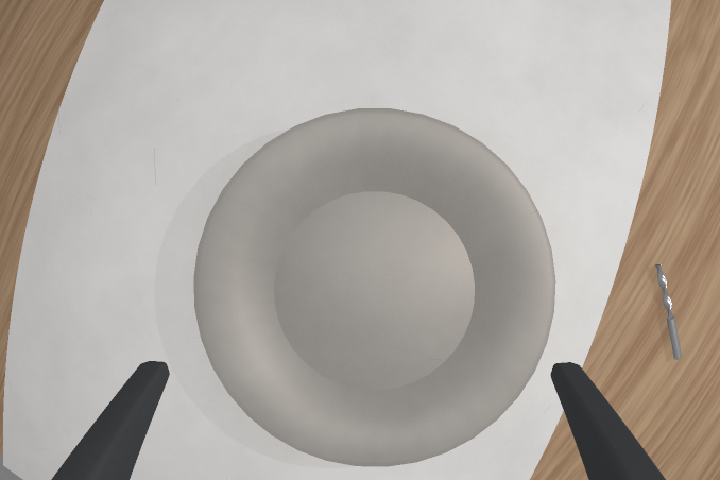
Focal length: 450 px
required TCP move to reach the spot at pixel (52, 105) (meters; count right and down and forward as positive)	[-0.193, -0.037, +0.183]
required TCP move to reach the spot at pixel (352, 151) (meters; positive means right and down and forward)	[-0.004, -0.005, +0.147]
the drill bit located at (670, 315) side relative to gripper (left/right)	right
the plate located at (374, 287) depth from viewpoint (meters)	0.218
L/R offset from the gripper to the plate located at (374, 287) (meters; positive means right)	+0.007
